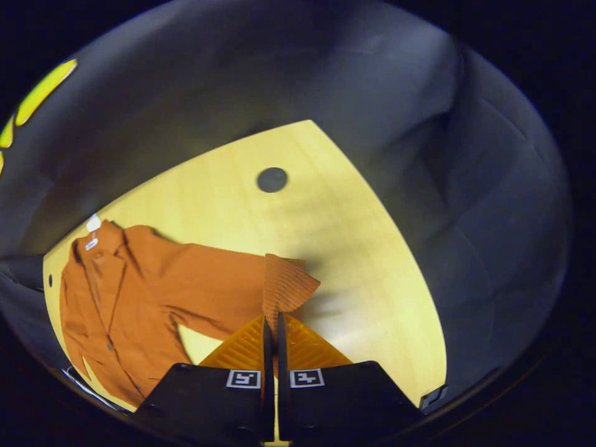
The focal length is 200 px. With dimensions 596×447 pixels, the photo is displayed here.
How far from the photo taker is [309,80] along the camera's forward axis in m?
0.273

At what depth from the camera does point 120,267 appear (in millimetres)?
249

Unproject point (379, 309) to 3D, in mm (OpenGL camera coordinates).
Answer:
(113, -129, -231)

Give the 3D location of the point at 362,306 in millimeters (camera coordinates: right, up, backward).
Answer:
(89, -123, -235)

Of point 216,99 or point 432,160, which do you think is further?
point 432,160

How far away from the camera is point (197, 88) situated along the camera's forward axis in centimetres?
20.7

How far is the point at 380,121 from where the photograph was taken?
37.5 centimetres

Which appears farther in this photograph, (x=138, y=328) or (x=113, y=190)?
(x=113, y=190)

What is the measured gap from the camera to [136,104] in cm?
16.7

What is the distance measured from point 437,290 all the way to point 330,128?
65.9 centimetres

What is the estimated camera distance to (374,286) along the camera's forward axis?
9.65 inches

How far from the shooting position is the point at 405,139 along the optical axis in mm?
424

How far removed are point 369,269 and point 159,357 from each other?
0.373m

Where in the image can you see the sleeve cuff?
(283, 287)

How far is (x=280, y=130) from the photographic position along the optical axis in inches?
15.14

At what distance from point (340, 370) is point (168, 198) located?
0.401 metres

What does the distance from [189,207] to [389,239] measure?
1.103 feet

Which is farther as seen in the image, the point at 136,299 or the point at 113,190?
the point at 113,190
